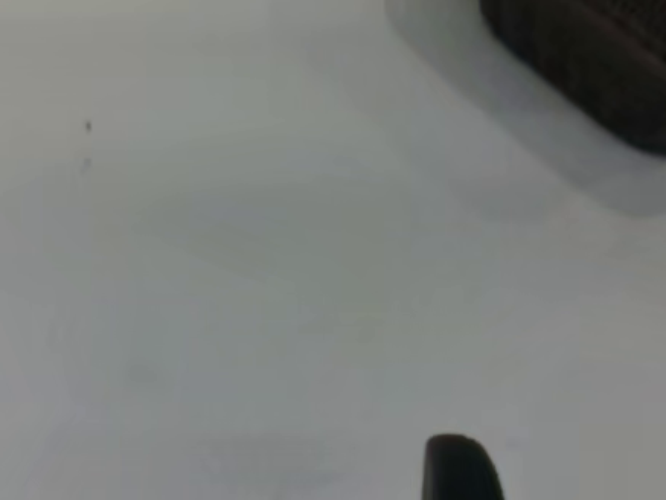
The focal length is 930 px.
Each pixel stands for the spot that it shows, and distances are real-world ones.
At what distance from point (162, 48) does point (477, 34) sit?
169 mm

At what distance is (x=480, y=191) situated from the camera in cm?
47.9

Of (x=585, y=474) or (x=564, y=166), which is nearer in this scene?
(x=585, y=474)

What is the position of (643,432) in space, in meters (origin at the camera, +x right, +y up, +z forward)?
(0.144, -0.085, 0.437)

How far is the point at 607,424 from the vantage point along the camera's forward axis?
1.436 feet

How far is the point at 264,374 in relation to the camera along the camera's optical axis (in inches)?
17.18

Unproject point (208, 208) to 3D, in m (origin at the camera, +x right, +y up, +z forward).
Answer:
(-0.063, 0.021, 0.466)

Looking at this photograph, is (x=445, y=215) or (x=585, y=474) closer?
(x=585, y=474)

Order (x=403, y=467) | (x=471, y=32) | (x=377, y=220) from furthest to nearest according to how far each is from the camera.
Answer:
(x=471, y=32) → (x=377, y=220) → (x=403, y=467)

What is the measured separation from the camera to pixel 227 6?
51.0 cm

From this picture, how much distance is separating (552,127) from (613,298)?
3.78 inches

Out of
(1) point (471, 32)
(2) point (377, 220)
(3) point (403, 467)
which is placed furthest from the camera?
(1) point (471, 32)

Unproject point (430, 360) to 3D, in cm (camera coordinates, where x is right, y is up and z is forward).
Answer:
(4.6, -5.3, 44.4)

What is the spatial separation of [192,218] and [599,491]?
0.23 metres

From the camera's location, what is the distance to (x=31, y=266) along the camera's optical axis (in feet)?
1.47

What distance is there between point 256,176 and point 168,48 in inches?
3.47

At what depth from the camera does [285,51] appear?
0.50 meters

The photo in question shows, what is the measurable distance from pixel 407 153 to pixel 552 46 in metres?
0.09

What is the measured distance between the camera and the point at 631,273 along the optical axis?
46.6 centimetres

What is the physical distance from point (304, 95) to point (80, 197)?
127mm

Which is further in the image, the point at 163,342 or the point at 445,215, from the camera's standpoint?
the point at 445,215

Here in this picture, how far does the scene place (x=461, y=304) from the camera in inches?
17.92

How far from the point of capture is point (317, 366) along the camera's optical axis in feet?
1.44
